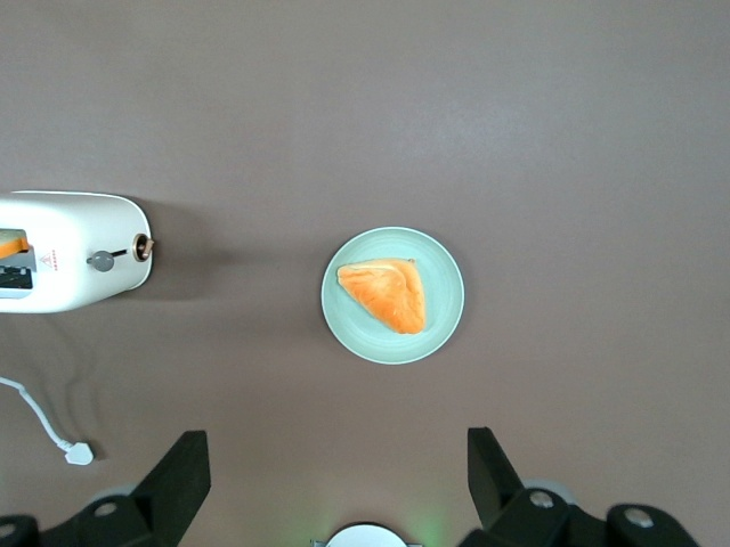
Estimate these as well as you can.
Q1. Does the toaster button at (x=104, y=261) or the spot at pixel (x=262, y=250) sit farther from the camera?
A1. spot at pixel (x=262, y=250)

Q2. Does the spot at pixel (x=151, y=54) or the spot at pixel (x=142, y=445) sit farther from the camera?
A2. spot at pixel (x=142, y=445)

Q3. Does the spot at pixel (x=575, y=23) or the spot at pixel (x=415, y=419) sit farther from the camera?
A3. spot at pixel (x=415, y=419)

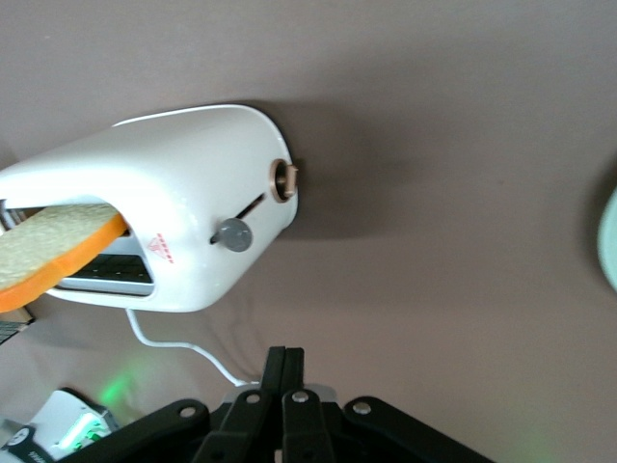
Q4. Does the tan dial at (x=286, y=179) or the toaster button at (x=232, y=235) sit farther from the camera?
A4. tan dial

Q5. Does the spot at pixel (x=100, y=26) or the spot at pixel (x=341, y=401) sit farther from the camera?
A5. spot at pixel (x=341, y=401)

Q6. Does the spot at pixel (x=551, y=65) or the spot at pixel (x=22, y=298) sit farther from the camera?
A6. spot at pixel (x=551, y=65)

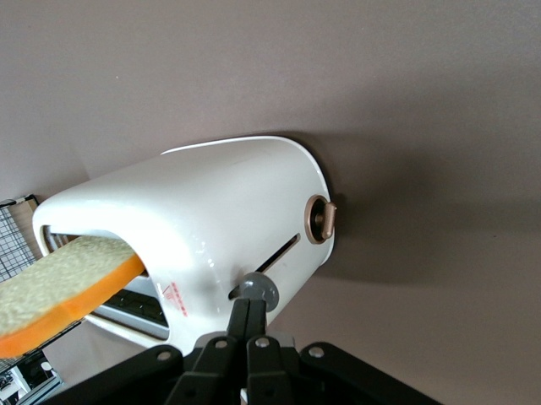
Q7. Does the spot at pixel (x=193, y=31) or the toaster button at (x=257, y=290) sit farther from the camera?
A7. spot at pixel (x=193, y=31)

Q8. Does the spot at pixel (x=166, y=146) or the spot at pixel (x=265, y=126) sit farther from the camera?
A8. spot at pixel (x=166, y=146)

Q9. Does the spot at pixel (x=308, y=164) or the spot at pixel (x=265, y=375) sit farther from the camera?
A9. spot at pixel (x=308, y=164)

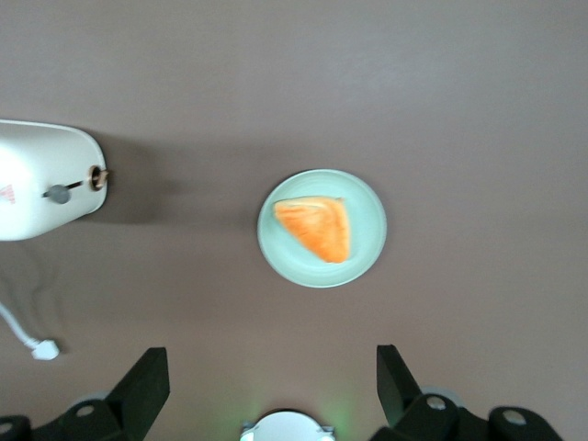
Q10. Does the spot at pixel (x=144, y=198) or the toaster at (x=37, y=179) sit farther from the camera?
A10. spot at pixel (x=144, y=198)

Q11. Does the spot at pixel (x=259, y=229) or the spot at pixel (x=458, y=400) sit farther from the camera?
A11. spot at pixel (x=458, y=400)

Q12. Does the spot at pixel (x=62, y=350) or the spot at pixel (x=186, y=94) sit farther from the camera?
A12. spot at pixel (x=62, y=350)

